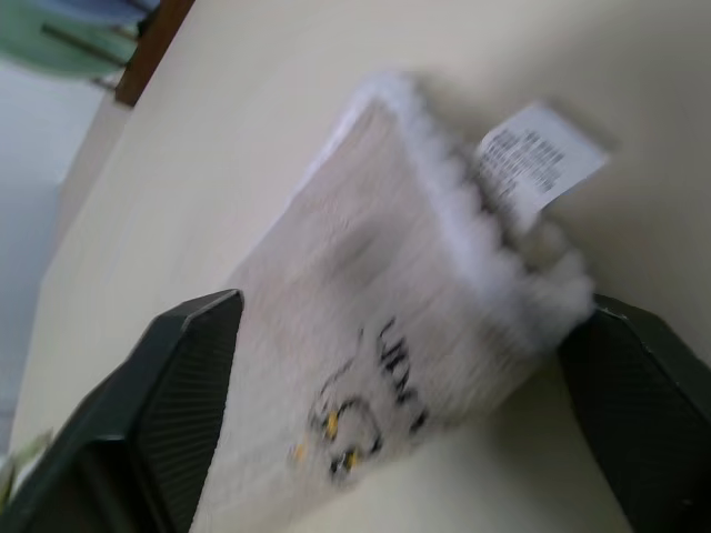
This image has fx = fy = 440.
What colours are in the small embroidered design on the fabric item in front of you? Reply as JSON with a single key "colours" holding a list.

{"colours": ["black", "yellow"]}

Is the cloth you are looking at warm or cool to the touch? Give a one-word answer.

Unknown

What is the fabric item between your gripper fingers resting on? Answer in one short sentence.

It is resting on a pale, cream-coloured surface.

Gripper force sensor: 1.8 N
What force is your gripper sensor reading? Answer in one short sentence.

My gripper force sensor reads 1.8 N.

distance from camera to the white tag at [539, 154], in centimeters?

9.8

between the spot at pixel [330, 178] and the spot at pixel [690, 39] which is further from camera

spot at pixel [330, 178]

